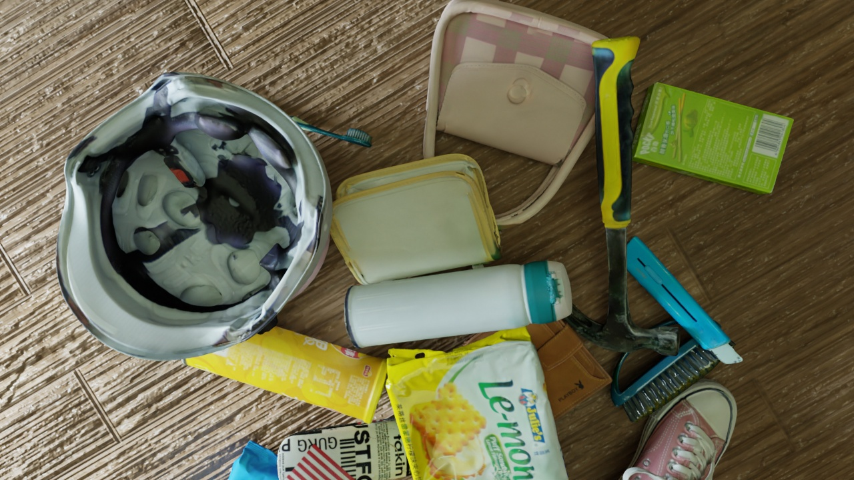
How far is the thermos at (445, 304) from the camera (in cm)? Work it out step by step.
Edges: (344, 318), (571, 288)
Actual size parallel to the image plane ≈ 23.3 cm
Apparent size = sqrt((571 - 344)^2 + (318 - 288)^2) = 229 px
Focal length ≈ 610 px
Distance from the camera = focal length * actual size / apparent size = 610 * 23.3 / 229 = 62.1 cm
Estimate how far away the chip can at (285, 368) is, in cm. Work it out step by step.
Edges: (186, 359), (372, 418)
Actual size parallel to the image plane ≈ 21.2 cm
Apparent size = sqrt((372 - 186)^2 + (418 - 359)^2) = 195 px
Distance from the camera = focal length * actual size / apparent size = 610 * 21.2 / 195 = 66.3 cm
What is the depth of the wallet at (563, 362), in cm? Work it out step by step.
Edges: (532, 324), (560, 415)
Actual size parallel to the image plane ≈ 10.6 cm
Apparent size = sqrt((560 - 532)^2 + (415 - 324)^2) = 95 px
Distance from the camera = focal length * actual size / apparent size = 610 * 10.6 / 95 = 68.1 cm
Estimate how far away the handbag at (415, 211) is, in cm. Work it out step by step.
Edges: (331, 236), (490, 203)
Actual size parallel to the image plane ≈ 17.3 cm
Apparent size = sqrt((490 - 331)^2 + (236 - 203)^2) = 162 px
Distance from the camera = focal length * actual size / apparent size = 610 * 17.3 / 162 = 65.1 cm
